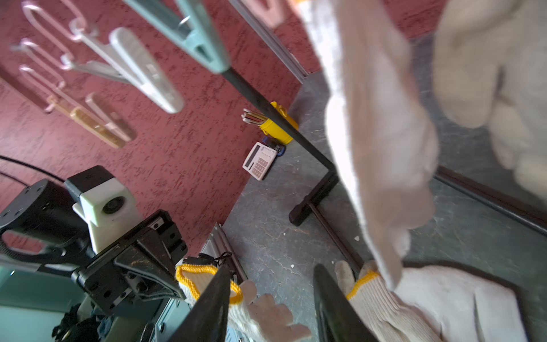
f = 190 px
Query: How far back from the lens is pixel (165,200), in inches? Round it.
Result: 28 in
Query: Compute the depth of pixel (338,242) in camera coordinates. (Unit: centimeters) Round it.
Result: 35 cm
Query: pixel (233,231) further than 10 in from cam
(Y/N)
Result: Y
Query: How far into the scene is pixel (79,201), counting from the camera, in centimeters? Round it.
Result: 17 cm
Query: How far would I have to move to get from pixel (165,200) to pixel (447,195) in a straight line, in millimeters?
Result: 789 mm
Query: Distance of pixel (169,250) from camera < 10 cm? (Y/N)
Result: N
